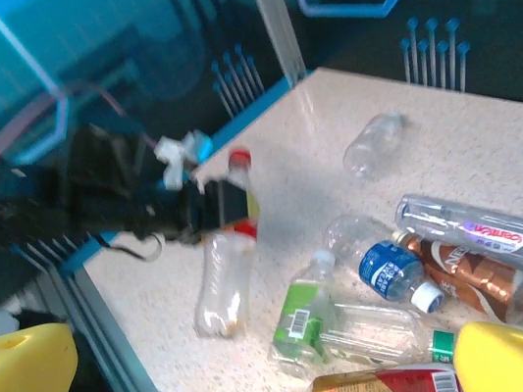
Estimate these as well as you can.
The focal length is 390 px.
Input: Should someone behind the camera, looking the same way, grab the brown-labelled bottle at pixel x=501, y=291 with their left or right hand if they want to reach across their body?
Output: left
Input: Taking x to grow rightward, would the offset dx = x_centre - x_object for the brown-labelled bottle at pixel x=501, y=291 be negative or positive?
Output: negative
